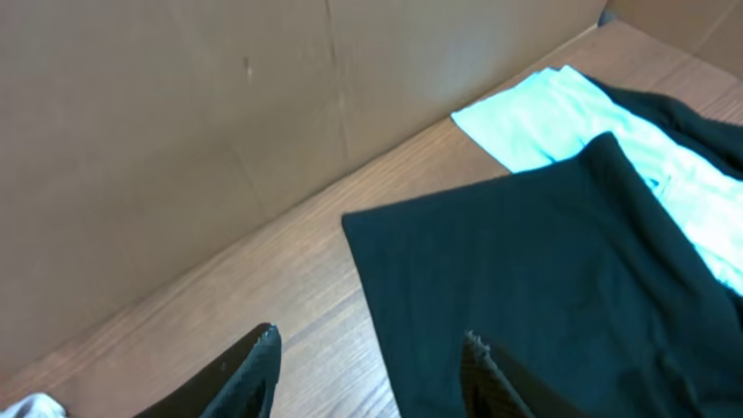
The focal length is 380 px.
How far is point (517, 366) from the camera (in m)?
0.072
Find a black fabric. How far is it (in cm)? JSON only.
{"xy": [540, 257], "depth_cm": 50.2}
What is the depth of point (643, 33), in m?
0.751
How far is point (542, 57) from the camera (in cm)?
73.3
